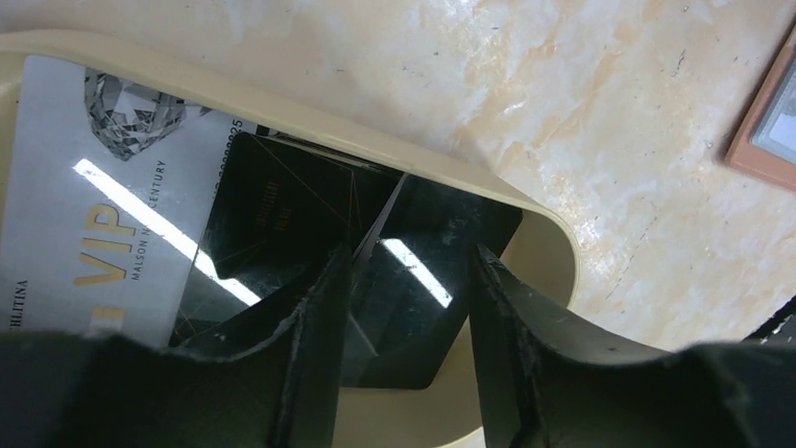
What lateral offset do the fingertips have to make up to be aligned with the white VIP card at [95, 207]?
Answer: 8.6cm left, approximately.
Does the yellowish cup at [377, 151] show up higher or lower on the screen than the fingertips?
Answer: The yellowish cup at [377, 151] is higher in the 2D image.
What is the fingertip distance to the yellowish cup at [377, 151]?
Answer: 4.6cm, roughly.
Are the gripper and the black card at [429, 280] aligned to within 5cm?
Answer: yes
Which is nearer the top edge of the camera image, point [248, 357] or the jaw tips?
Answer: The jaw tips are closer to the top edge than point [248, 357].
